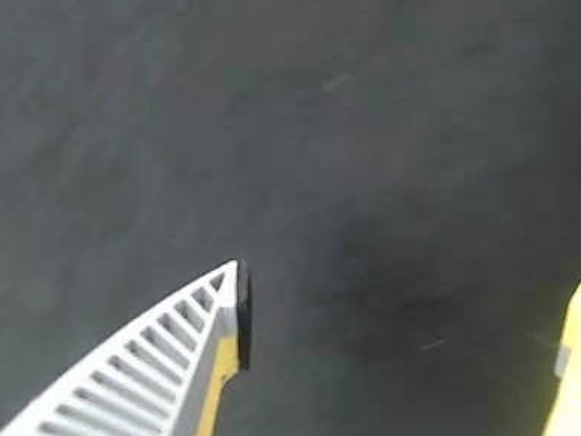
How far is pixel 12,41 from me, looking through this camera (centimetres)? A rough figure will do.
19 centimetres

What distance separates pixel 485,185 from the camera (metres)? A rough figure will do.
0.19 metres

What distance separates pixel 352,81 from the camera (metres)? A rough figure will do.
0.19 metres

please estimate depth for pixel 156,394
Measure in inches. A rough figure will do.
4 inches

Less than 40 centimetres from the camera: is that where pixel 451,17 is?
Yes

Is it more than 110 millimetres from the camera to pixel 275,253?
Yes

